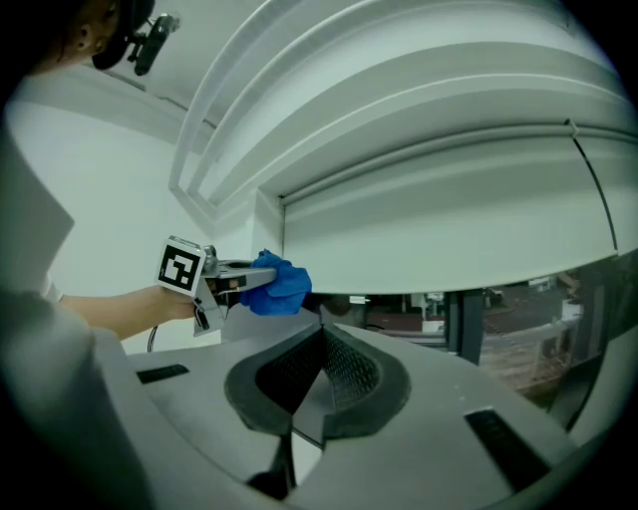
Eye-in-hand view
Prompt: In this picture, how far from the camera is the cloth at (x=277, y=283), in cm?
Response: 27.6 centimeters

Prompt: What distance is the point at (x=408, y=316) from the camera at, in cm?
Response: 59.2 centimeters

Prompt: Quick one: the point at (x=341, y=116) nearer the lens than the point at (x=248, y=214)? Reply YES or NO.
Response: YES

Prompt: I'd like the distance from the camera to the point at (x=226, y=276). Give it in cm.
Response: 21.0 centimeters

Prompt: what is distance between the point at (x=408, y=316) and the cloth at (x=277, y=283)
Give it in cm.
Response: 62.1 centimeters

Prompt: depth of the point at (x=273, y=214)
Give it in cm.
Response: 96.2 centimeters

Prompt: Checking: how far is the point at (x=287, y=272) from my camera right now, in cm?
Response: 28.9 centimeters

